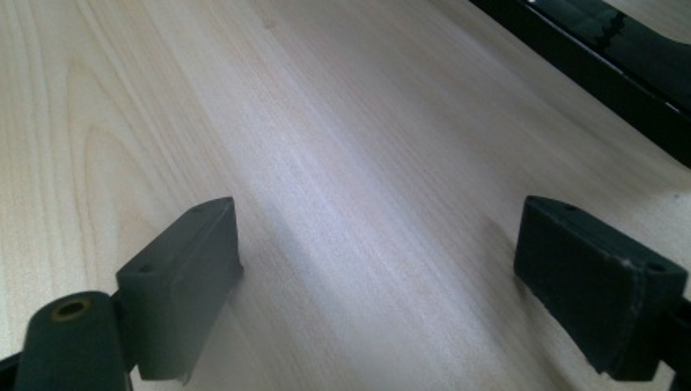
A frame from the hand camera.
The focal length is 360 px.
Input: Tell me the distance between the camera and pixel <62, 237>. Report lengths in metres.
Output: Looks like 0.109 meters.
Input: How far back from the lens is pixel <343, 276> (metres)?
Output: It's about 0.101 meters away.
Input: what depth is pixel <569, 287> at
Report lengths in metres.
Output: Depth: 0.072 meters.
Input: Need to know the nearer one: pixel <75, 23> or pixel <543, 243>.
Output: It looks like pixel <543, 243> is nearer.
Input: What's the camera's distance to pixel <346, 258> (metres)?
Output: That's 0.104 meters.
